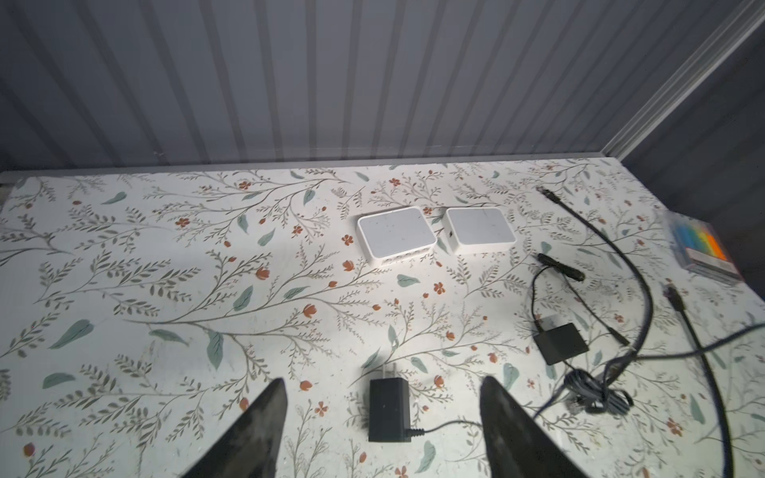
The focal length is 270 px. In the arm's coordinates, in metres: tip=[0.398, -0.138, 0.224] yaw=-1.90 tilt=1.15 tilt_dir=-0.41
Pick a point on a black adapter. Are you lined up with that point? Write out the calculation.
Black adapter: at (389, 390)
Spot straight below the gripper: (344, 442)
Gap right in the image: about 0.039 m
Gap up in the image: about 0.037 m
Image right, in the arm's axes = (cos(yaw), sin(yaw)) = (cos(-1.90), sin(-1.90)) = (-0.323, -0.946)
Image up, in the arm's axes = (-sin(yaw), cos(yaw)) = (0.946, -0.323)
Move = gap right * image right + gap up * image up = 0.039 * (-0.323, -0.946) + 0.037 * (0.946, -0.323) = (0.022, -0.049) m
New position = tip + move = (0.398, -0.138) + (0.022, -0.049) = (0.420, -0.187) m
Distance to move = sqrt(0.022^2 + (-0.049)^2) = 0.054 m
Lined up (within 0.02 m)? 0.054 >= 0.02, so no
